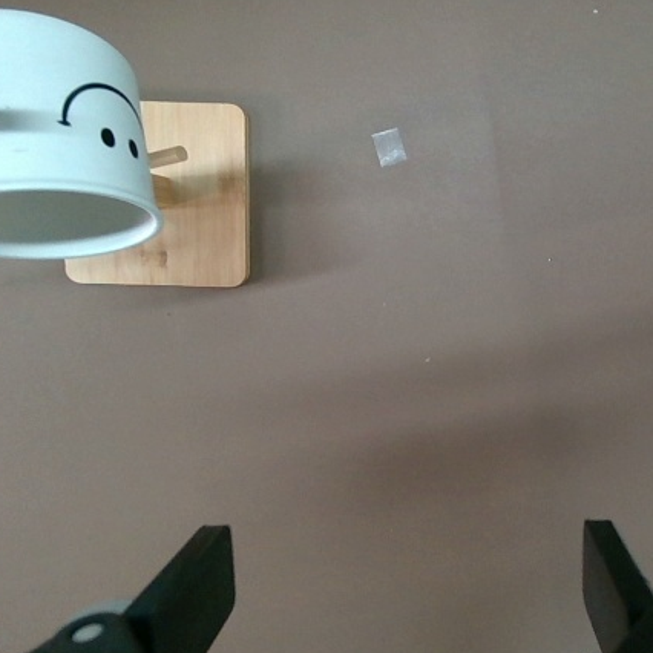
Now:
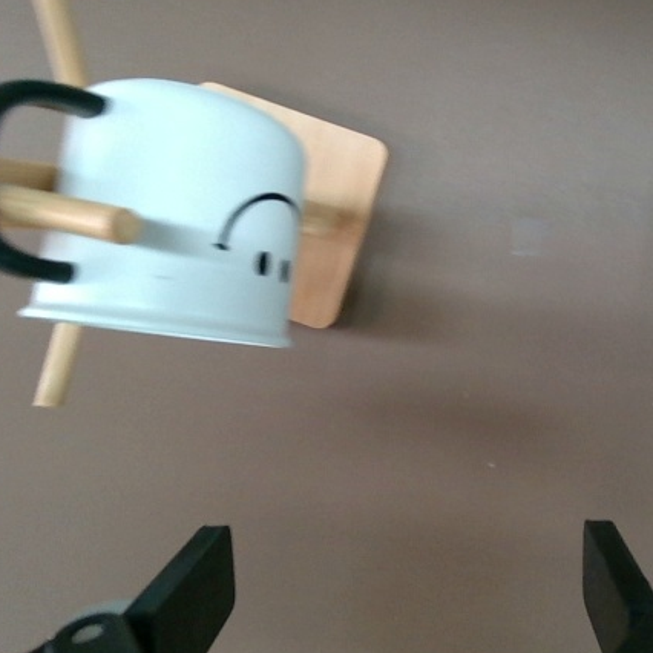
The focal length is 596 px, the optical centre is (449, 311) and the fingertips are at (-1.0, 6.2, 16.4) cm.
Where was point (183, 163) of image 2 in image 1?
[10, 62]
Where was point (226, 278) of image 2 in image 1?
[77, 146]
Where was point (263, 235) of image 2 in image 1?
[100, 114]
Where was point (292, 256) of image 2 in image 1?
[139, 141]
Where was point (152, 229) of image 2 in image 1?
out of view
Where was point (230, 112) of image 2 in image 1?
[41, 21]
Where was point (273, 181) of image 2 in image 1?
[96, 74]
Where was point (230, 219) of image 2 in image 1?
[66, 103]
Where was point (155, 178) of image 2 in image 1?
out of view
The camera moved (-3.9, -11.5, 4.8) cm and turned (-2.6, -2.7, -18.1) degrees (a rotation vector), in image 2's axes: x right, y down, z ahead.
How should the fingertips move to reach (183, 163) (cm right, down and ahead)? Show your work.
In image 1: (10, 62)
Lens distortion: small
Without the rotation = (10, 62) rotated by (2.6, 2.7, 18.1) degrees = (143, -82)
Shift in y = -82 − 163 = -245 px
Pixels from centre = -82 − 311 = -393 px
Depth = (focal length × move down − pixels from centre × move ahead) ÷ shift = (596 × (-11.5) − (-393) × 4.8) ÷ (-245) = (-6854 − (-1886.4)) ÷ (-245) = -4967.6 ÷ (-245) = 20.3 cm
Right of the camera = (x − centre x) × depth ÷ focal length = (183 − 449) × 20.3 ÷ 596 = -9.1 cm
Down from the camera = (y − centre y) × depth ÷ focal length = (163 − 311) × 20.3 ÷ 596 = -5.0 cm
Offset = (right, down, depth) − fingertips = (-9.1, -5.0, 20.3) − (-1.0, 6.2, 16.4) = (-8.1, -11.2, 3.9) cm
Would the fingertips close on that exact spot? no
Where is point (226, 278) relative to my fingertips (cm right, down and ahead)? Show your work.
In image 1: (77, 146)
Lens distortion: small
Without the rotation = (77, 146) rotated by (2.6, 2.7, 18.1) degrees = (181, 19)
Shift in y = 19 − 278 = -259 px
Pixels from centre = 19 − 311 = -292 px
Depth = (focal length × move down − pixels from centre × move ahead) ÷ shift = (596 × (-11.5) − (-292) × 4.8) ÷ (-259) = (-6854 − (-1401.6)) ÷ (-259) = -5452.4 ÷ (-259) = 21.1 cm
Right of the camera = (x − centre x) × depth ÷ focal length = (226 − 449) × 21.1 ÷ 596 = -7.9 cm
Down from the camera = (y − centre y) × depth ÷ focal length = (278 − 311) × 21.1 ÷ 596 = -1.2 cm
Offset = (right, down, depth) − fingertips = (-7.9, -1.2, 21.1) − (-1.0, 6.2, 16.4) = (-6.9, -7.4, 4.7) cm
Would the fingertips close on that exact spot? no
